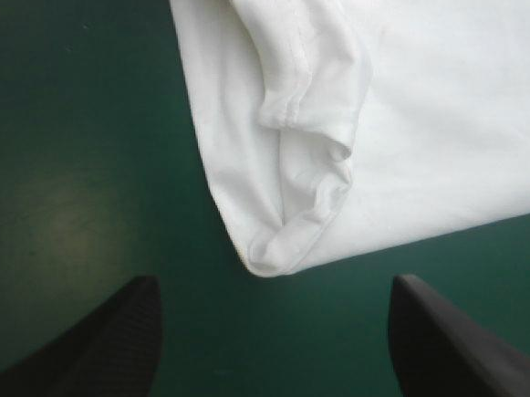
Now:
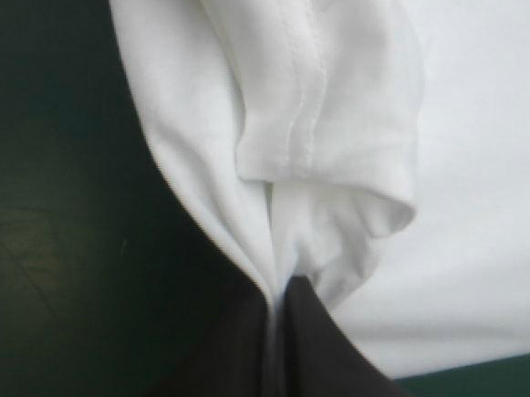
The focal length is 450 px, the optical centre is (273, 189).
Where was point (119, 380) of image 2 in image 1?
[192, 282]
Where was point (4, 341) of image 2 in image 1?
[112, 260]
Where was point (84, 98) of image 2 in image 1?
[152, 86]
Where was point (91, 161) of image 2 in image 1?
[161, 130]
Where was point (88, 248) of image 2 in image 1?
[164, 191]
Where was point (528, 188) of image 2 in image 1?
[476, 123]
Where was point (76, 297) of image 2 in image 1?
[158, 227]
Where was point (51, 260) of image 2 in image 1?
[139, 201]
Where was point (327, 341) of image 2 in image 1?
on the gripper
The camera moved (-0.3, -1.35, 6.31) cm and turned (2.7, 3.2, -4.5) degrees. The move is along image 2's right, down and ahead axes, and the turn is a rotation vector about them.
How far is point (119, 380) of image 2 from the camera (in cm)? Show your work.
Match in image 1: (192, 282)
Lens distortion: small
Without the rotation = (192, 282) rotated by (-2.7, -3.2, 4.5) degrees = (157, 298)
Disparity in y = 298 - 380 = -82 px
Pixels from centre = 298 - 189 = 109 px
Depth = (focal length * move down - pixels from centre * move ahead) / disparity = (450 * (-1.35) - 109 * 6.31) / (-82) = (-607.5 - 687.79) / (-82) = -1295.29 / (-82) = 15.8 cm
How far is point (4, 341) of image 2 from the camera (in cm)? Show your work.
Match in image 1: (112, 260)
Lens distortion: small
Without the rotation = (112, 260) rotated by (-2.7, -3.2, 4.5) degrees = (75, 269)
Disparity in y = 269 - 341 = -72 px
Pixels from centre = 269 - 189 = 80 px
Depth = (focal length * move down - pixels from centre * move ahead) / disparity = (450 * (-1.35) - 80 * 6.31) / (-72) = (-607.5 - 504.8) / (-72) = -1112.3 / (-72) = 15.4 cm
